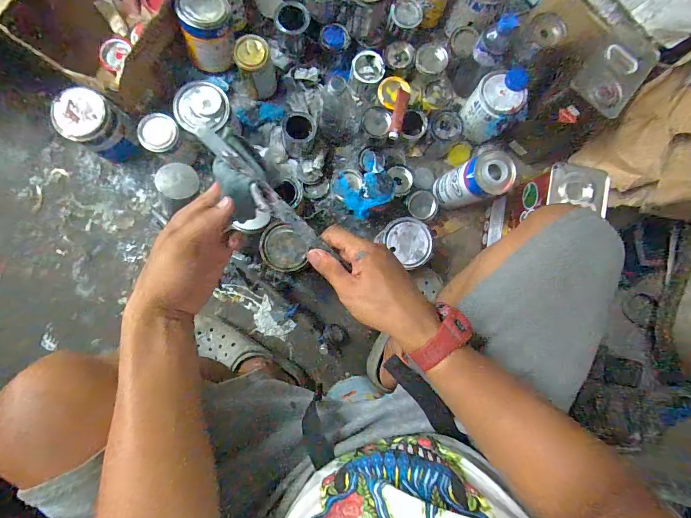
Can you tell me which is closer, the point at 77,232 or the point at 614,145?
the point at 614,145

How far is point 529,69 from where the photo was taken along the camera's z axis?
697mm

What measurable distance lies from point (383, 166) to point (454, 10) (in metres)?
0.381

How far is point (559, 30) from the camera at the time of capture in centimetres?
65.4

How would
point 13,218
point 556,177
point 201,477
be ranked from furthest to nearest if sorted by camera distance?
1. point 13,218
2. point 556,177
3. point 201,477

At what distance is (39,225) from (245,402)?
690 mm

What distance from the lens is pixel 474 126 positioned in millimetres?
769

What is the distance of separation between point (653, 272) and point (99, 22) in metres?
1.267

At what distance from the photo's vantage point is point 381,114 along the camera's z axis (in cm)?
77.3

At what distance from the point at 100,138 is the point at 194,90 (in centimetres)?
20.8

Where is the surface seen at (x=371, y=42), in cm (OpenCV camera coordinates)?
(5.9, -48.3, 77.9)

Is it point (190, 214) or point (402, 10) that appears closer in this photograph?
point (190, 214)

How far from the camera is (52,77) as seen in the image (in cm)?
75.1

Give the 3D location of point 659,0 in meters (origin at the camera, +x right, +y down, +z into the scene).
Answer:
(0.535, -0.441, 0.594)

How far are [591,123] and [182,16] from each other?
80.0 cm

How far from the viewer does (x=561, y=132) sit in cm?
68.6

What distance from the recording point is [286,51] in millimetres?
761

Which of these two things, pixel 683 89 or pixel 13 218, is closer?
pixel 683 89

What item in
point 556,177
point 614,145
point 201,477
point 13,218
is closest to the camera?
point 201,477

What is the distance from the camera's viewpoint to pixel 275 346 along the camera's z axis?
78.9 centimetres

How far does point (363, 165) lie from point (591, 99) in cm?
43.6

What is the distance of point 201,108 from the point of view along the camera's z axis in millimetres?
667

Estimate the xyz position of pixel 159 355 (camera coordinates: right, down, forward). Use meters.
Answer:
(-0.171, 0.089, 0.321)
